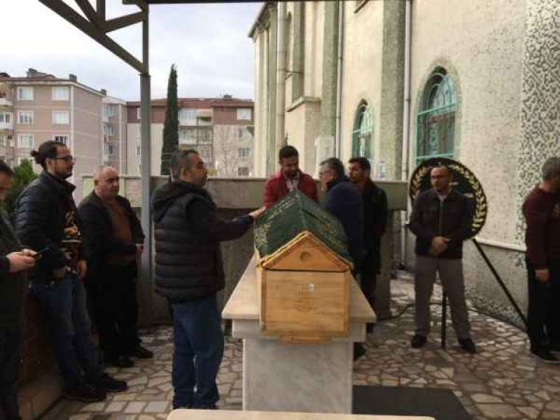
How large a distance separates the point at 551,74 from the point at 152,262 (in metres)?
4.80

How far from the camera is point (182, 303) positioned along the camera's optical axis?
336 centimetres

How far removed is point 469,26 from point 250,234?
15.1 ft

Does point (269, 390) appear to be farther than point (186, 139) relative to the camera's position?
No

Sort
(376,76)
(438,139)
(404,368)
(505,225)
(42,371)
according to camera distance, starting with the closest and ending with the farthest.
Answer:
(42,371)
(404,368)
(505,225)
(438,139)
(376,76)

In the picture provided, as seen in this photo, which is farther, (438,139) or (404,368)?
(438,139)

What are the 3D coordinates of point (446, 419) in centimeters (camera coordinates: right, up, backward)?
(117, -147, -363)

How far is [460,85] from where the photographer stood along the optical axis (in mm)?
7738

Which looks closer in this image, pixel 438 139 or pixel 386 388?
pixel 386 388

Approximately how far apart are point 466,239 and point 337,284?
10.8ft

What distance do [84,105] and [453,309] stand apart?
57.0m

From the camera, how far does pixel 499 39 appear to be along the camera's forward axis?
257 inches

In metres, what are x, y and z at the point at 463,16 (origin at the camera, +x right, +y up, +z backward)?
(2.72, 2.87, -7.66)

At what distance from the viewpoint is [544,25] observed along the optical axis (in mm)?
5582

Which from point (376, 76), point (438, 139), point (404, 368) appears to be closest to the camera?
point (404, 368)

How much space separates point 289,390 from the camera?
2.42 metres

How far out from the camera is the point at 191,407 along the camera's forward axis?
3.59m

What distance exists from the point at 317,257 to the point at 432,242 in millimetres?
3210

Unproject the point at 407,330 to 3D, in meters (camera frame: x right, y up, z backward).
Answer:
(1.45, -1.37, -5.86)

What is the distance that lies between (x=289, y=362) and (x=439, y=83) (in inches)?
298

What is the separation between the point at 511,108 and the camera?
6234 mm

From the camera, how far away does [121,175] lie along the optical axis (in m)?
5.73

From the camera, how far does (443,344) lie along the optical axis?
17.3 feet
